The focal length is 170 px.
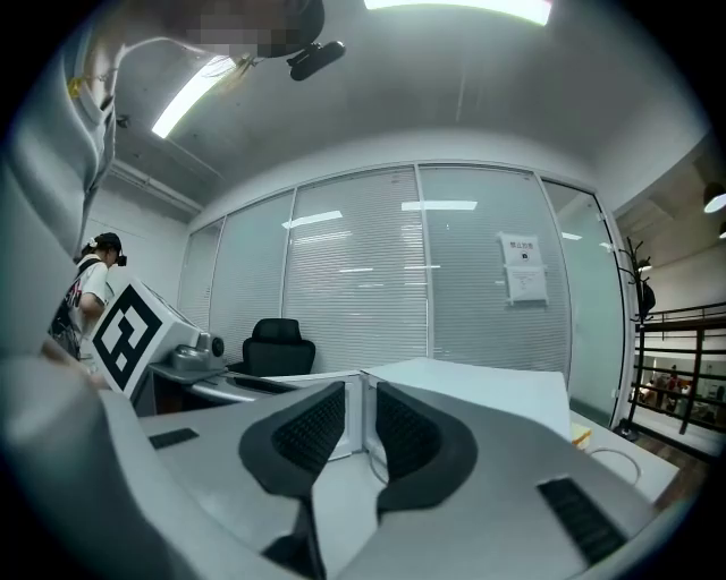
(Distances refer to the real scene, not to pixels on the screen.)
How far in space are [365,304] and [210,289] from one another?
5.785ft

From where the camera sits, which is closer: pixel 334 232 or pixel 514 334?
pixel 514 334

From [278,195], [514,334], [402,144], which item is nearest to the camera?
[514,334]

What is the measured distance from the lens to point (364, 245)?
115.2cm

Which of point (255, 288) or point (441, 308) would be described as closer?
point (441, 308)

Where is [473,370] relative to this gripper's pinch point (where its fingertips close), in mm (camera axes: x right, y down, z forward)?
(296, 139, 278)

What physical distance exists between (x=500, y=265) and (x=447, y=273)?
0.367 meters

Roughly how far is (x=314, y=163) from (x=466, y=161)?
1.368m

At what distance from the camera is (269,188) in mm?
1506

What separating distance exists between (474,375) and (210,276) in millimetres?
2377

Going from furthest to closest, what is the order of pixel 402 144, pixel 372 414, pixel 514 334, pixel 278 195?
pixel 278 195, pixel 402 144, pixel 514 334, pixel 372 414

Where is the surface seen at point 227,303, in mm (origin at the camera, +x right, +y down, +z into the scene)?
(-1320, 51, 1423)

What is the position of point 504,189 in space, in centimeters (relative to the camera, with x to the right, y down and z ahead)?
(106.7, -81.8, 95.2)

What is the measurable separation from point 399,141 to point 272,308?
1834 mm

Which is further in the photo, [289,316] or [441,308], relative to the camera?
[289,316]

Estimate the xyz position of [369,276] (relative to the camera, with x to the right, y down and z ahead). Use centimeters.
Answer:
(4.1, -13.6, 111.2)

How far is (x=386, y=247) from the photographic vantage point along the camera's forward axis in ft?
3.652

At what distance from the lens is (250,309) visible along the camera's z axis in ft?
4.354

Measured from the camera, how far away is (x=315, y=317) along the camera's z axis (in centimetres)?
116.4

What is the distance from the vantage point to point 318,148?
56.38 inches

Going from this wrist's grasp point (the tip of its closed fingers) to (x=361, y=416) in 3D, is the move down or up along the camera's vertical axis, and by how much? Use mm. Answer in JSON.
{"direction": "down", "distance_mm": 264}

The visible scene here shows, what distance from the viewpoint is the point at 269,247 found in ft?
4.478

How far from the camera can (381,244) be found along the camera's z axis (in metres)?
1.124

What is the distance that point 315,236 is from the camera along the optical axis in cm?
126.2

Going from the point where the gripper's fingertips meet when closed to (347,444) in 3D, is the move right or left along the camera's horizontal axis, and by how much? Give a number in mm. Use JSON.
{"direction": "left", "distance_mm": 34}

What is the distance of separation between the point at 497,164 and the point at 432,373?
164.7 cm

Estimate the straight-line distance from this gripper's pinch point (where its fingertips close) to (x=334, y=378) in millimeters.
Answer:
321
